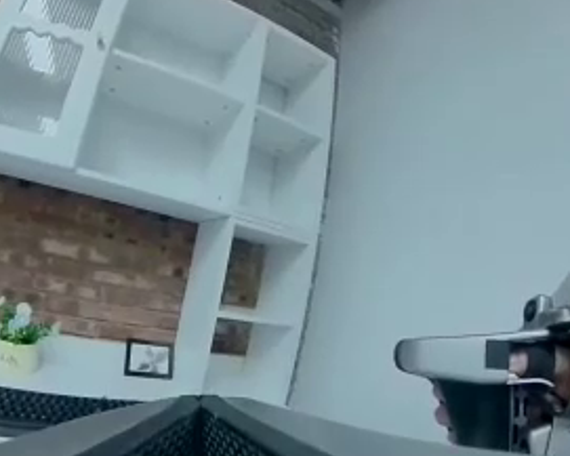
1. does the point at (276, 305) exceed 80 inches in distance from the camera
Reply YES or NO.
NO
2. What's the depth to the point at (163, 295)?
39.1 inches
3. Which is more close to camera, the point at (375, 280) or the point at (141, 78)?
the point at (141, 78)
